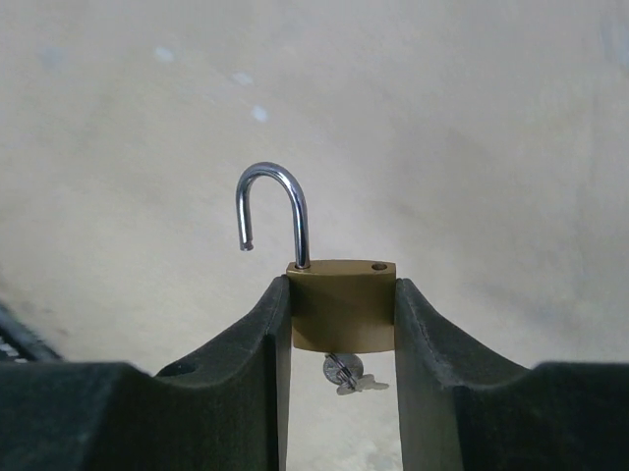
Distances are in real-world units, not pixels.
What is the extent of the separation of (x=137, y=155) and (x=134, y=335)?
0.12 meters

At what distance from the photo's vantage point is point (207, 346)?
0.09 metres

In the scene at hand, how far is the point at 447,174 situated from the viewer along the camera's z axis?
0.714 ft

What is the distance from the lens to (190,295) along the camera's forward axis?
0.28m

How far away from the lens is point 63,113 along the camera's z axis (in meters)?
0.29

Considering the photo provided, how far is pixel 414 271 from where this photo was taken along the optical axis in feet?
0.75

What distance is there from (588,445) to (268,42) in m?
0.25

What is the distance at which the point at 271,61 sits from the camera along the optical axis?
9.49 inches

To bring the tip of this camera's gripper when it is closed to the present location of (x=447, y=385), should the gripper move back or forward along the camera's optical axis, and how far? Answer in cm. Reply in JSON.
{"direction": "back", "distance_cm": 8.7}

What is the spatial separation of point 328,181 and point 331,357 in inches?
4.46

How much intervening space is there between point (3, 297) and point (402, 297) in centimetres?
33.7

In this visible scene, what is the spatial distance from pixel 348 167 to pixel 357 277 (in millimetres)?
110

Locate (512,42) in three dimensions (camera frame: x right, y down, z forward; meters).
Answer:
(0.096, -0.093, 0.199)

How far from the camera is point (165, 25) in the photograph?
0.26 metres

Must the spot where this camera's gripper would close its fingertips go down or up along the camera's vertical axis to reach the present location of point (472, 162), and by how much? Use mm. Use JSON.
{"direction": "up", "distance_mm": 55}

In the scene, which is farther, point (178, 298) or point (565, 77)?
point (178, 298)

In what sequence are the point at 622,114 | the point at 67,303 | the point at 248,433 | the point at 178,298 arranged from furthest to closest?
the point at 67,303 → the point at 178,298 → the point at 622,114 → the point at 248,433

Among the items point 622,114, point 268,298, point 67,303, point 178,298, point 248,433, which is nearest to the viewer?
point 248,433

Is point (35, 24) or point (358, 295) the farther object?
point (35, 24)

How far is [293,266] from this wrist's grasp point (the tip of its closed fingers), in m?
0.02

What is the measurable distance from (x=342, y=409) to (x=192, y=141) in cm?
18.6

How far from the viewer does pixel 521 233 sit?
20.9cm

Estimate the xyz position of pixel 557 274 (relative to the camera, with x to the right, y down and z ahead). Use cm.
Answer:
(12.3, 2.0, 20.5)

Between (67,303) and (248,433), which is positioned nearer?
(248,433)

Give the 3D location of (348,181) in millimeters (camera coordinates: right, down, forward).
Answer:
(19, -30, 236)

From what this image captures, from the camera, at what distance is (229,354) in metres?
0.08

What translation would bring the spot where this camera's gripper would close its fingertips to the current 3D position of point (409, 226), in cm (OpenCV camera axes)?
(4.0, -2.3, 7.9)
